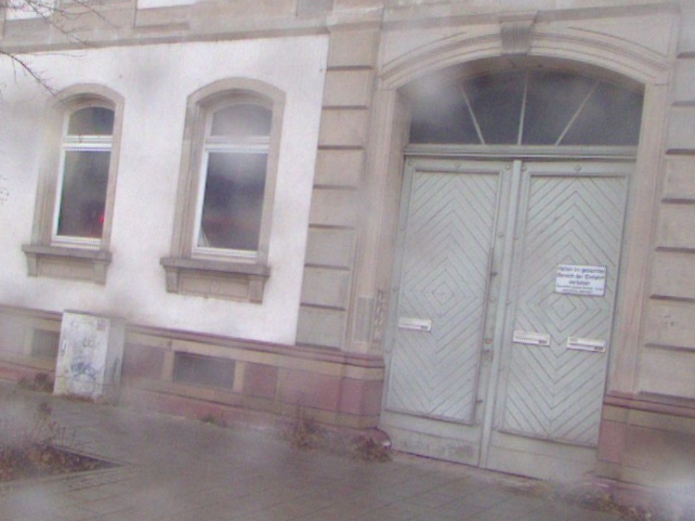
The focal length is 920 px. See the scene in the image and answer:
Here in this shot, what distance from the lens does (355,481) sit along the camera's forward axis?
26.4ft

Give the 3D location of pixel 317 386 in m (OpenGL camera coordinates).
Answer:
(-0.34, -1.33, -9.97)

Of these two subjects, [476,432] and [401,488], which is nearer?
[401,488]

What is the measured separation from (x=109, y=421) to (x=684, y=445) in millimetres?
5822

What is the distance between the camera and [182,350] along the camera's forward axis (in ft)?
35.7

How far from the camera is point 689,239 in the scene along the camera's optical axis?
8539mm

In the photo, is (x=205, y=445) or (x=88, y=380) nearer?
(x=205, y=445)

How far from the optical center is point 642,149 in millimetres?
9305

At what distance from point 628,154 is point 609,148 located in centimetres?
22

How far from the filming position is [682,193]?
338 inches

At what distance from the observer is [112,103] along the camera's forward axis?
38.7ft

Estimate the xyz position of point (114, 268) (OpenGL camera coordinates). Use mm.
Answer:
(-2989, -105, -11526)

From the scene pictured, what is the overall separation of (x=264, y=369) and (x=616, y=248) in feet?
12.9

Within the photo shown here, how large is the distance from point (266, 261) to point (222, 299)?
73cm

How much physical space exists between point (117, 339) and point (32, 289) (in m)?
1.93

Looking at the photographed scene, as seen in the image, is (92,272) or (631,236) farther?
(92,272)

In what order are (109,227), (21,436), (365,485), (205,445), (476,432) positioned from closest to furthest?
(21,436), (365,485), (205,445), (476,432), (109,227)

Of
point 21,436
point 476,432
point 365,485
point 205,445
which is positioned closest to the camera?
point 21,436

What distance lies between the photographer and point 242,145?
36.2 feet

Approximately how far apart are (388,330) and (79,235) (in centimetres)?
451

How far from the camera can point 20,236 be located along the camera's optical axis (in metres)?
12.3

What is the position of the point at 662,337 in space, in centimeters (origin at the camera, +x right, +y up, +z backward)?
(280, -68, -852)

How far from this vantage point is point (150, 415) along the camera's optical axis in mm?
10481
